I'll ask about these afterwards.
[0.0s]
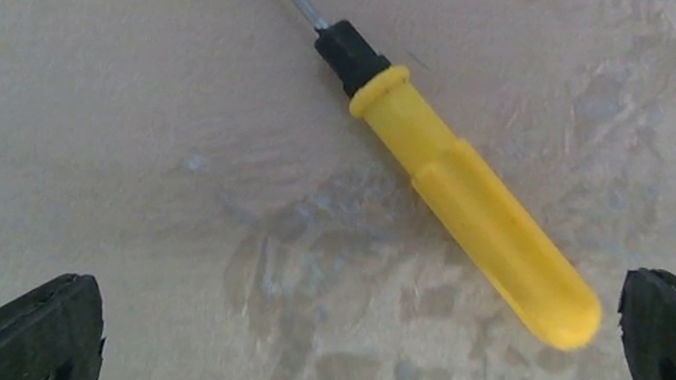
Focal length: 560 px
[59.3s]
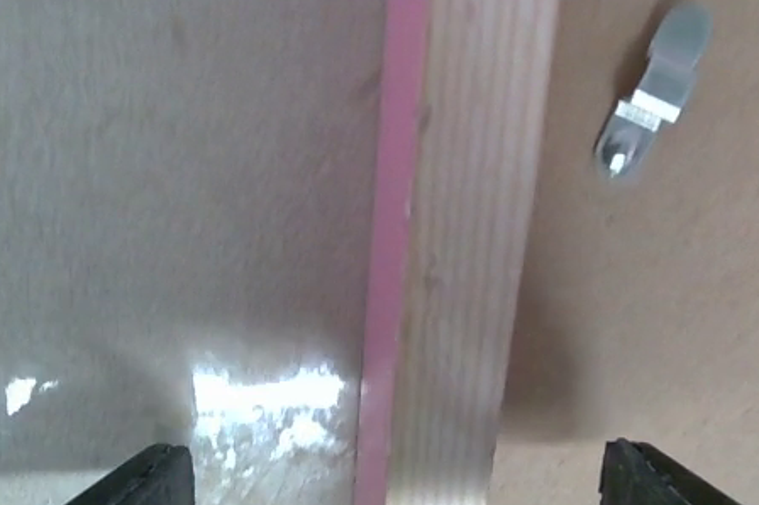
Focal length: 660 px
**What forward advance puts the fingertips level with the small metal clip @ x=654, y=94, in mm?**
Around 27 millimetres.

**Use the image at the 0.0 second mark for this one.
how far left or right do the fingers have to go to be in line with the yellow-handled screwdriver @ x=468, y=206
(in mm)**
26 millimetres to the right.

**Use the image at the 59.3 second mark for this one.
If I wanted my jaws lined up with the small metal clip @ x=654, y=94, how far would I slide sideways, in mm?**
38 millimetres to the right.

